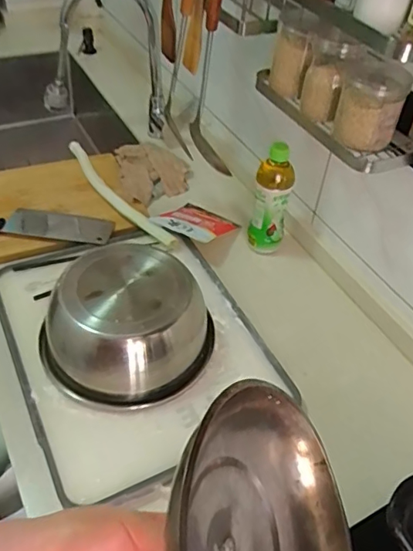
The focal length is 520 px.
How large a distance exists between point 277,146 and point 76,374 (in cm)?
45.9

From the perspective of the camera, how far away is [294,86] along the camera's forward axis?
2.453ft

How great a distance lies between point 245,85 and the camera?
3.420 feet

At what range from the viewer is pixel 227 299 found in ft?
2.780

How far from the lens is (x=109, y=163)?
106.4 cm

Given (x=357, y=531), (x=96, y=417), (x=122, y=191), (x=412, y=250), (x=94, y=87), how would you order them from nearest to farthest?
(x=357, y=531), (x=96, y=417), (x=412, y=250), (x=122, y=191), (x=94, y=87)

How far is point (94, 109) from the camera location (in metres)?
1.615

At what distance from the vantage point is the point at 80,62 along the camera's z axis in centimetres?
148.5

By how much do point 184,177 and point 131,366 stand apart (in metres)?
0.510

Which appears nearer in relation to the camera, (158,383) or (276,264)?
(158,383)

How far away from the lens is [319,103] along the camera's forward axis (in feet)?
2.316

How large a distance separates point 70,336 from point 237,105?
0.615 meters

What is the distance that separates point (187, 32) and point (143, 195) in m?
0.340

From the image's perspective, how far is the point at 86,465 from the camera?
0.656m

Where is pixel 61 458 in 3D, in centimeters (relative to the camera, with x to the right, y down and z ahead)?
(-18.5, 23.3, 66.5)

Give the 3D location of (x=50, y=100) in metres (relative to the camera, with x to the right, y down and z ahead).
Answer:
(-0.332, -0.373, 1.122)

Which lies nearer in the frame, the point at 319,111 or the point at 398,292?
the point at 319,111

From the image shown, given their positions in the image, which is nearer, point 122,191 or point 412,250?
point 412,250

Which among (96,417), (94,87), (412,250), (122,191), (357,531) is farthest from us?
(94,87)

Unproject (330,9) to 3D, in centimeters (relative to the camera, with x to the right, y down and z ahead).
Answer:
(15.7, -33.7, 65.2)

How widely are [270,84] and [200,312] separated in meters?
0.357

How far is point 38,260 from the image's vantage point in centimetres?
89.1

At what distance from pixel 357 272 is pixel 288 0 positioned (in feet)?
1.449
